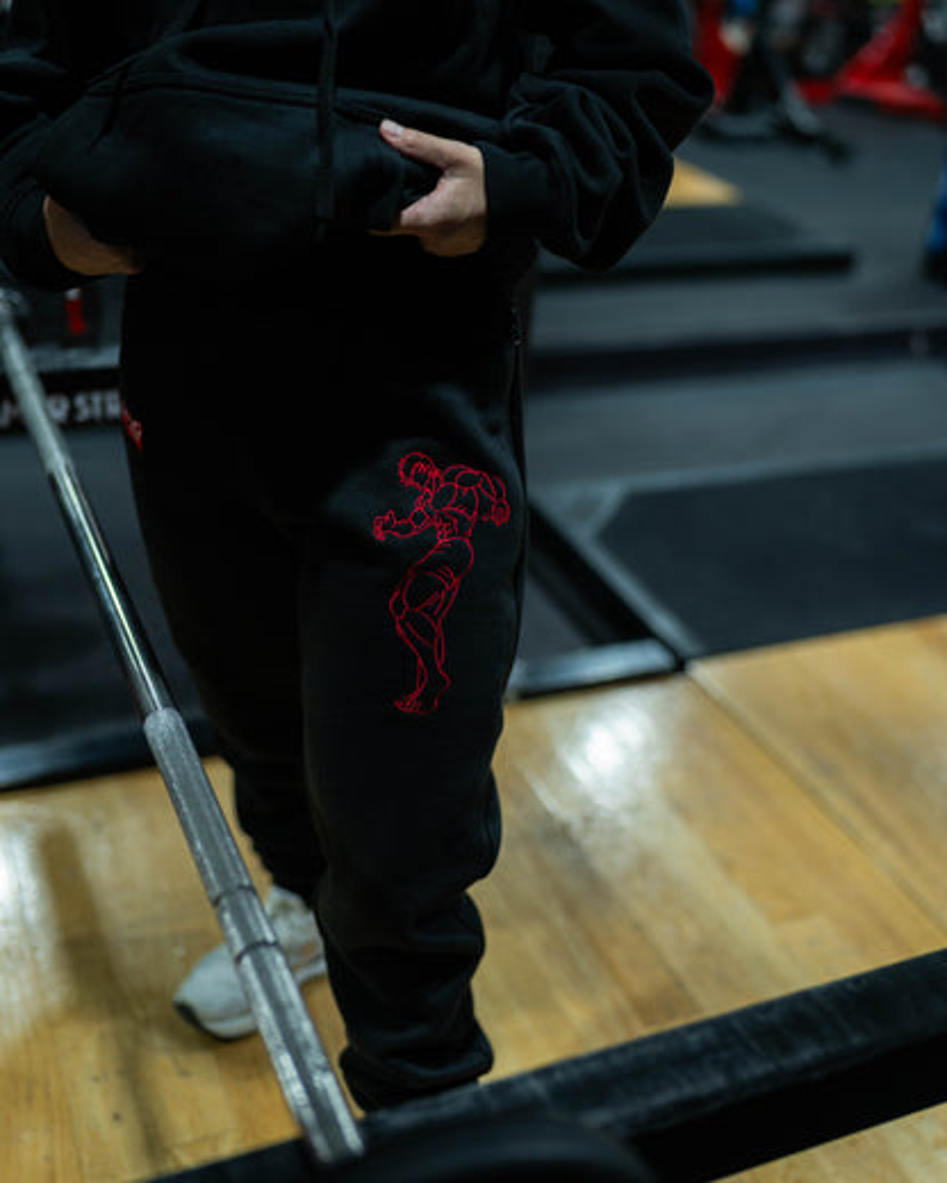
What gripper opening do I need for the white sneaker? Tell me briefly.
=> I'd estimate 0.12m.
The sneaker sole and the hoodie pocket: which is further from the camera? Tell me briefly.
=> The sneaker sole, by depth.
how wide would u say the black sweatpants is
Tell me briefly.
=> 0.35m or so.
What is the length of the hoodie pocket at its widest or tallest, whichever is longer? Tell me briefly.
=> I'd put the hoodie pocket at 0.42m.
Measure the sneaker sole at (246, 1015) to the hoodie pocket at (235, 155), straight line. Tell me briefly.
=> Estimated: 1.20m.
